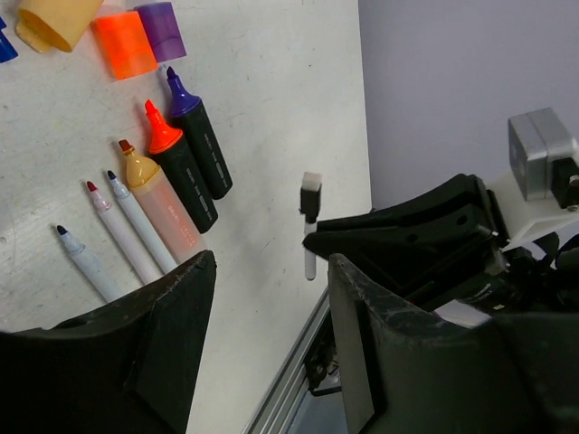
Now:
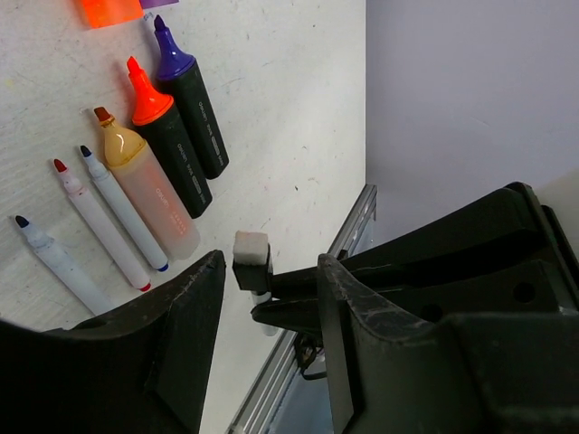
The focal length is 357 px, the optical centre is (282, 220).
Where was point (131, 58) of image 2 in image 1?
[148, 101]
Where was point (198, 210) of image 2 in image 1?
[205, 226]
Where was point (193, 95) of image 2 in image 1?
[199, 128]
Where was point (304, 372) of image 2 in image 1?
[314, 389]
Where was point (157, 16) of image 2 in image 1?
[169, 67]
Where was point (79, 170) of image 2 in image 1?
[106, 190]
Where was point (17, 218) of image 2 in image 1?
[58, 227]
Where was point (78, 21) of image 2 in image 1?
[107, 75]
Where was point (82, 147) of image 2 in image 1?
[109, 172]
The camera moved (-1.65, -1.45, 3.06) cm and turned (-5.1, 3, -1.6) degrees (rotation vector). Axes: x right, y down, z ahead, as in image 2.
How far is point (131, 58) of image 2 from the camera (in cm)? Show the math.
In image 1: (148, 101)
Lens distortion: small
With the camera's turn undone = (148, 101) rotated by (5.1, -3, 1.6) degrees = (125, 57)
Disparity in x = 125 − 131 = -6 px, too small to triangulate
Depth ≈ 16.6 cm
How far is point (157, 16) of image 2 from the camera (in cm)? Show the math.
In image 1: (169, 67)
Lens distortion: small
With the camera's turn undone = (169, 67) rotated by (5.1, -3, 1.6) degrees = (148, 21)
Disparity in x = 148 − 157 = -9 px, too small to triangulate
Depth ≈ 17.5 cm
